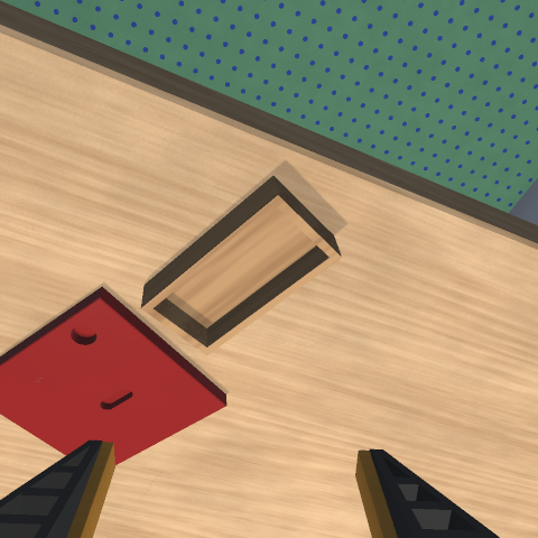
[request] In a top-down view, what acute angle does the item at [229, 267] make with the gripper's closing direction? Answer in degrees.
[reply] About 44°
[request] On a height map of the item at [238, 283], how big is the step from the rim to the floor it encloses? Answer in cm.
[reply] About 1.3 centimetres
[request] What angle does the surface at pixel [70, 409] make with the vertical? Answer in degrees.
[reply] About 90°
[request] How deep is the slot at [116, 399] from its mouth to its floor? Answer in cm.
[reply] About 0.4 centimetres
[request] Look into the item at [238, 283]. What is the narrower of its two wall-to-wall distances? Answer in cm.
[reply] About 3.3 centimetres
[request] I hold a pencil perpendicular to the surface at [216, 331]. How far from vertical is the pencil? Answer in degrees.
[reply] About 89°
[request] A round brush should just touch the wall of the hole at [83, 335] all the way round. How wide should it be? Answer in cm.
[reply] About 1.2 centimetres
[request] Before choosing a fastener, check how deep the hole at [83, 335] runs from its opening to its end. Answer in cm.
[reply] About 0.5 centimetres
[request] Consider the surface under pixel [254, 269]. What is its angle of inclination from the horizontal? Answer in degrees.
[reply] About 0°
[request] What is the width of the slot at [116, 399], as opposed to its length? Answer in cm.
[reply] About 0.7 centimetres
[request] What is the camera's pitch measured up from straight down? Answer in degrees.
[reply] About 36°
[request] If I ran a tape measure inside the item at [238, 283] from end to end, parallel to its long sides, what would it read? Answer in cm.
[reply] About 7.1 centimetres
